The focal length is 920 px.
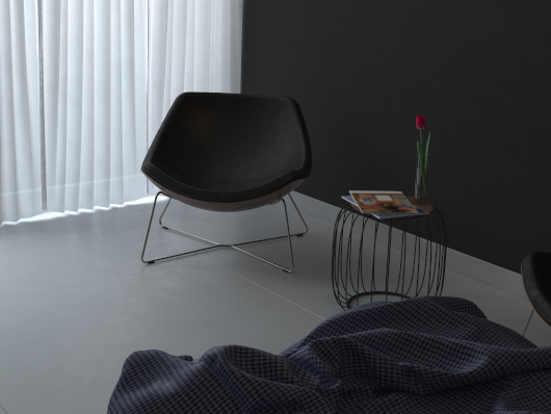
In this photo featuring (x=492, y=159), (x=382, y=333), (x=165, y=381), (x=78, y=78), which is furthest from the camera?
(x=78, y=78)

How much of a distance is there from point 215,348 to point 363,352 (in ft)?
1.01

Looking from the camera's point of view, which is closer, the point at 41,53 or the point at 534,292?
the point at 534,292

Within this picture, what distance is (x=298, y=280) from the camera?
404 centimetres

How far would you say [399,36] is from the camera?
426cm

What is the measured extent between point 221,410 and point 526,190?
7.95 feet

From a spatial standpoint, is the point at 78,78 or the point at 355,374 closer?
the point at 355,374

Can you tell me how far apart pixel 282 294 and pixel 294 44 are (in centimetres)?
160

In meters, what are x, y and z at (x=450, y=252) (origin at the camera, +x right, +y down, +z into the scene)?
(0.80, 0.20, 4.20)

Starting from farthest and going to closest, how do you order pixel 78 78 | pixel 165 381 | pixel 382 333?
pixel 78 78 > pixel 382 333 > pixel 165 381

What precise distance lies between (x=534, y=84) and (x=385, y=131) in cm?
90

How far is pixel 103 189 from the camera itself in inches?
194

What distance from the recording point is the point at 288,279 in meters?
4.05

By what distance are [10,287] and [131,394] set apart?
2.18 metres

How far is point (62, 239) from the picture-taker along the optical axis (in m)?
4.45

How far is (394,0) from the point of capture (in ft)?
13.9

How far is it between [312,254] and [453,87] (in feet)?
3.36

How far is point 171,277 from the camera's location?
4.02m

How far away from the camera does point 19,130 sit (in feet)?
15.0

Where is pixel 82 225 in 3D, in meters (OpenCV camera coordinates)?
(-0.98, 0.09, 4.67)

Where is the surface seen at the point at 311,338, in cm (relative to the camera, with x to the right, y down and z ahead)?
(8, 29, 208)

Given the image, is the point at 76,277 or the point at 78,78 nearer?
the point at 76,277

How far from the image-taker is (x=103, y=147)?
4862 millimetres
